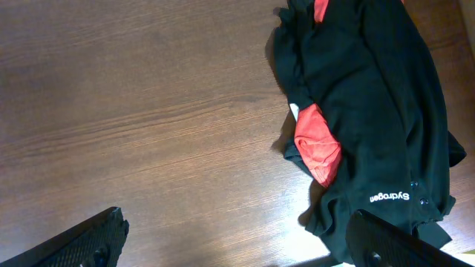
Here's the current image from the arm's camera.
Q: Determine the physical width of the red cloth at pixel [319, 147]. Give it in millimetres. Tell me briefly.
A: The red cloth at pixel [319, 147]: about 62 millimetres.
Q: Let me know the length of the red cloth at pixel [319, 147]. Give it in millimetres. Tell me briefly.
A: Estimated 127 millimetres.
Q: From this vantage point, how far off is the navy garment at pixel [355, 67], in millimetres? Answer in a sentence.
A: That's 408 millimetres.
